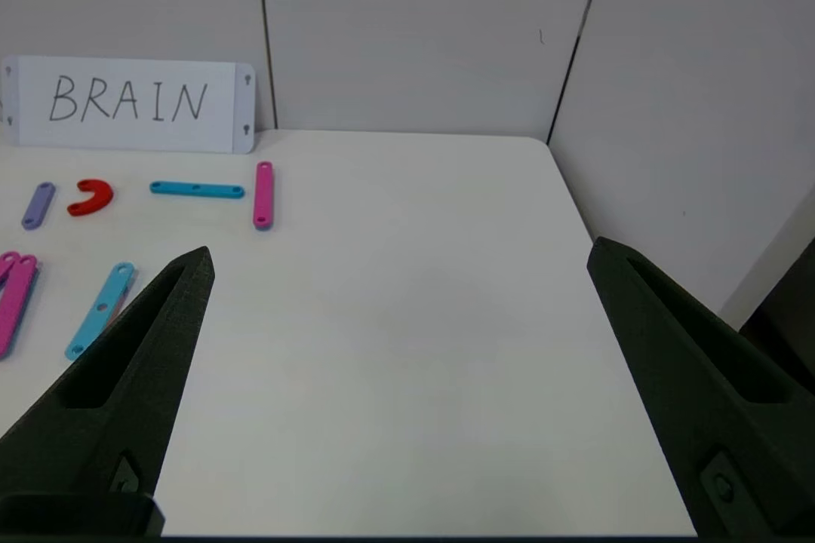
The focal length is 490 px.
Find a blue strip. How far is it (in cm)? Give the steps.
Location: (164, 187)
Endpoints: (149, 187), (244, 192)
Size in the image = √((244 - 149)² + (192 - 187)²) = 95 px
Actual size ≈ 11.6 cm
Depth = focal length × actual size / size in the image = 490 × 11.6 / 95 = 59.8 cm
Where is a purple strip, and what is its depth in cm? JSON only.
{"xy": [39, 204], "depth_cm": 56.4}
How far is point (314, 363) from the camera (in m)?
0.418
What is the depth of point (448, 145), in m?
0.687
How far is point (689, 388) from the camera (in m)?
0.087
